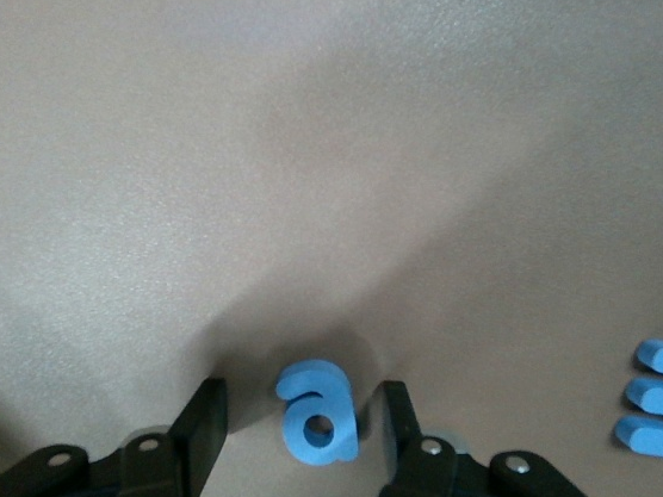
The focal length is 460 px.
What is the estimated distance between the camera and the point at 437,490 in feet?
0.307

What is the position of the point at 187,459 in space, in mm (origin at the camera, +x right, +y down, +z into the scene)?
(-37, 55, 121)

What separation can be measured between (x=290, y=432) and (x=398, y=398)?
0.119ft

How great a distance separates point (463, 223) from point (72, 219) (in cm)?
12.2

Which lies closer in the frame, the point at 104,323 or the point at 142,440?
the point at 142,440

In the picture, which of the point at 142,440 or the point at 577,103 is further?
the point at 577,103

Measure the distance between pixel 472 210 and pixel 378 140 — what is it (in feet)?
0.119

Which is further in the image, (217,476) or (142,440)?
(217,476)

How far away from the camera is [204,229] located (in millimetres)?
144

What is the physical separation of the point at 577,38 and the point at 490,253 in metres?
0.068

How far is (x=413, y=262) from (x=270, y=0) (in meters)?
0.089

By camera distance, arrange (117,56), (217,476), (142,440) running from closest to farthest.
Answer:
(142,440), (117,56), (217,476)

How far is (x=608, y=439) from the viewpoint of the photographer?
0.155 meters

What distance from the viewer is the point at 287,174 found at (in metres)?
0.141

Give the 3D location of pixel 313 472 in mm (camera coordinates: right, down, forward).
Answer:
(-6, 76, 158)

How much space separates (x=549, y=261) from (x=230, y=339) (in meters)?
0.104

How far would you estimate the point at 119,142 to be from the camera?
0.140m

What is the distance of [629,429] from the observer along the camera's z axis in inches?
5.90

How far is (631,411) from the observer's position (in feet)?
0.504

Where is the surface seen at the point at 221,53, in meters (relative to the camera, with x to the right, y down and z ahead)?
(-0.033, -0.058, 0.136)

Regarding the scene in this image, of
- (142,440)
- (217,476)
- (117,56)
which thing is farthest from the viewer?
(217,476)

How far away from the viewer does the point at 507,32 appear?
0.439 feet

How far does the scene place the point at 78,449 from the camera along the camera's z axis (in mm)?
110
